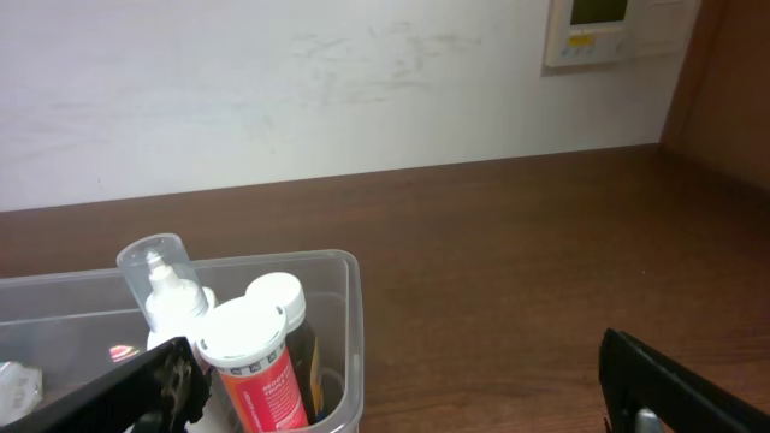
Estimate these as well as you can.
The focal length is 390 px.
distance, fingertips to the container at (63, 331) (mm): 292
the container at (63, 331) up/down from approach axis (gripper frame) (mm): 117 down
